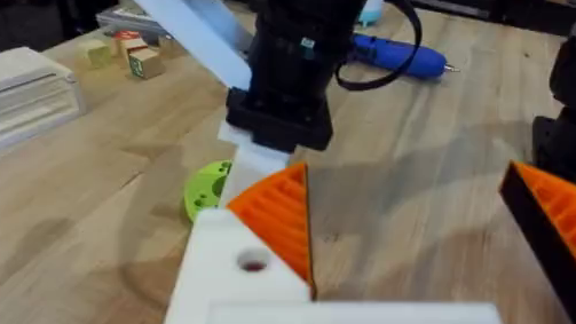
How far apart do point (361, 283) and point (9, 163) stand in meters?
0.369

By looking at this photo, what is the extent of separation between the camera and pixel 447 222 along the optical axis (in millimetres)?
393

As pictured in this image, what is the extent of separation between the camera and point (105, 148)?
1.517ft

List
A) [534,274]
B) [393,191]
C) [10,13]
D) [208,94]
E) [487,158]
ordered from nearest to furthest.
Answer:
[534,274], [393,191], [487,158], [208,94], [10,13]

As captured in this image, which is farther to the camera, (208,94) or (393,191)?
(208,94)

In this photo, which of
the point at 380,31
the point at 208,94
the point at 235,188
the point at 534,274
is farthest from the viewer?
the point at 380,31

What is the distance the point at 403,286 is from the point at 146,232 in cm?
22.3

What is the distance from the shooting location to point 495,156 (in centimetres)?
48.1

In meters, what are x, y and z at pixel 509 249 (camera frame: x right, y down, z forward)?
(0.201, 0.079, 0.370)

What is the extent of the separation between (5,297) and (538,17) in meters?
1.878

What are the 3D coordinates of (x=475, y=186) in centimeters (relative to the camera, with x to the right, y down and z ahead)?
(20.2, 2.6, 43.8)

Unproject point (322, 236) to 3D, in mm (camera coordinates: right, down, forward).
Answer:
(31, 67, 374)

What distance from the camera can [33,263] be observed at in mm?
342

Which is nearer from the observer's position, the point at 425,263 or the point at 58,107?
the point at 425,263

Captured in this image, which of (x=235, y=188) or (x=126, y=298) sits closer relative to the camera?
(x=235, y=188)

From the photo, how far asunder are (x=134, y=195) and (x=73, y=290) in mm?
107

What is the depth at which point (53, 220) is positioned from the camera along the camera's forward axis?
37.9cm

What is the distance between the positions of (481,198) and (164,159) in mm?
335

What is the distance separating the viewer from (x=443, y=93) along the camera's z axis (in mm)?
600

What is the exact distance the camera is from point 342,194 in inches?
16.54

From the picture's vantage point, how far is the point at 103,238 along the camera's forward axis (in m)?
0.364

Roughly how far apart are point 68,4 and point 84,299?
104.59 inches

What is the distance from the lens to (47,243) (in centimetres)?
35.8
